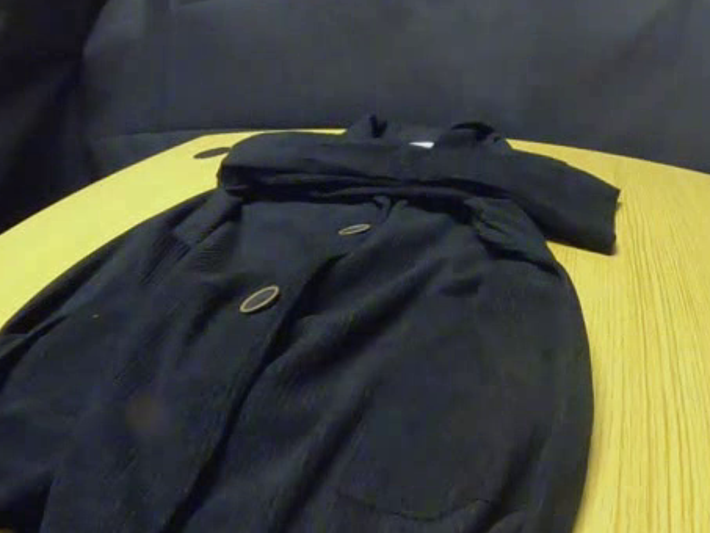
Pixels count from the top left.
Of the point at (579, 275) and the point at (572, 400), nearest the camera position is the point at (572, 400).
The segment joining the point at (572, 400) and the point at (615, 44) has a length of 61cm.
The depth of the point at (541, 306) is 25cm.
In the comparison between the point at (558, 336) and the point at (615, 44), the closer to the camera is the point at (558, 336).
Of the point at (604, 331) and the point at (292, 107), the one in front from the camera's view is the point at (604, 331).
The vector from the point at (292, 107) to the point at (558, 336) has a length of 70cm.
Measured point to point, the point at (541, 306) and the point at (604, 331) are 4cm apart.
